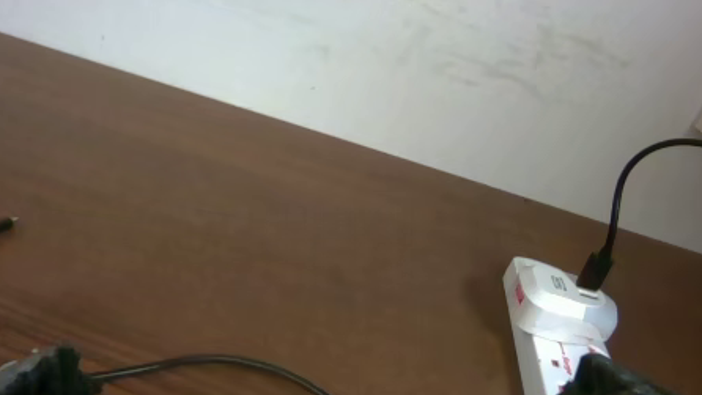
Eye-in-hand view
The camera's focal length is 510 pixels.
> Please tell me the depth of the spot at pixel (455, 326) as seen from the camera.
about 15 inches
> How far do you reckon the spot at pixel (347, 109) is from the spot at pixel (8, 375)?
about 22 inches
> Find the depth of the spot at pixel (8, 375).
about 3 inches
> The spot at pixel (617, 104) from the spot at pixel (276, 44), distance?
about 15 inches
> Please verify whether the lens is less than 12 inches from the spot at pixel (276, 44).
no
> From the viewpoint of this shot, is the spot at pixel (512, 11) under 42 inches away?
yes
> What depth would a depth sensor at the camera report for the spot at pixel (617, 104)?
about 23 inches
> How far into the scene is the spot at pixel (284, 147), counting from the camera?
about 22 inches
